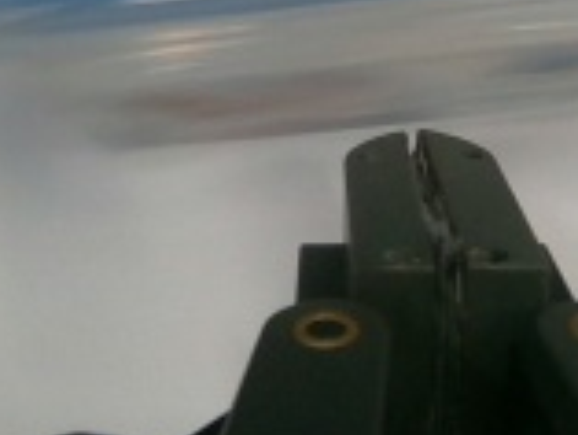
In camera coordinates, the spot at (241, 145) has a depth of 14.4 cm.
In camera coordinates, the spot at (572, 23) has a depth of 14.4 cm.
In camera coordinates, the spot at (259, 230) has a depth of 13.7 cm.
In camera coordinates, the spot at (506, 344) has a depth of 7.4 cm.
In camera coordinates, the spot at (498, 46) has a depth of 14.4 cm.
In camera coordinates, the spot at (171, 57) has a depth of 15.4 cm.
